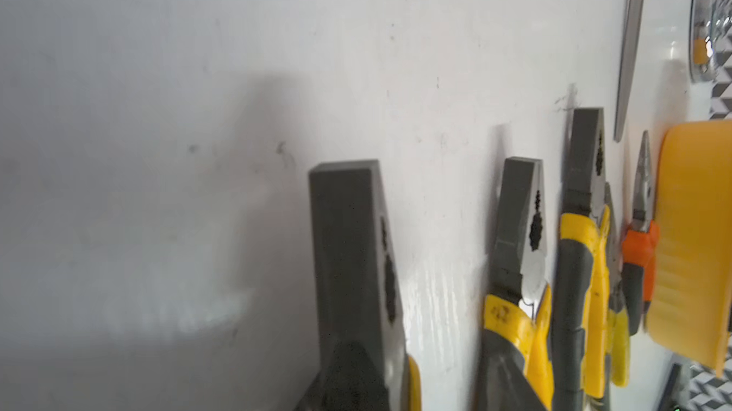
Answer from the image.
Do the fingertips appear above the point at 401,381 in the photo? yes
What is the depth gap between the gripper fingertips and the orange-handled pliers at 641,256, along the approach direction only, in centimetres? roughly 16.0 centimetres
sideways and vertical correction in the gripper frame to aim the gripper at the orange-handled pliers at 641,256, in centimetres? right 18.7 centimetres and down 10.3 centimetres
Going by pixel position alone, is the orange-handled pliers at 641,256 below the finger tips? no
